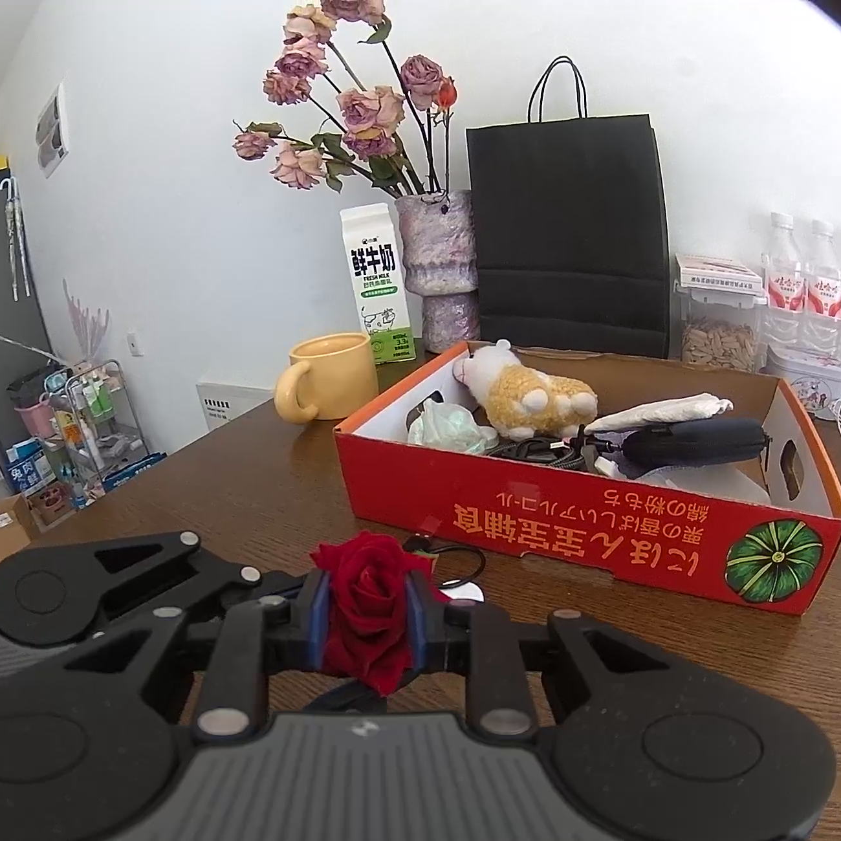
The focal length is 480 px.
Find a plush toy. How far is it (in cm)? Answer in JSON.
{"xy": [528, 395], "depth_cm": 36.6}
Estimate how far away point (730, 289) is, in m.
0.367
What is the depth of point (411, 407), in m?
0.393
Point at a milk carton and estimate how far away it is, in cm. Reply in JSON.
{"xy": [376, 285], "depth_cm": 63.8}
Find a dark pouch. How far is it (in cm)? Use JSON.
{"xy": [690, 440], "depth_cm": 24.2}
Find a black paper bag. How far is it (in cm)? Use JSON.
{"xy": [567, 233], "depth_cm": 49.6}
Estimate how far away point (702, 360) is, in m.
0.451
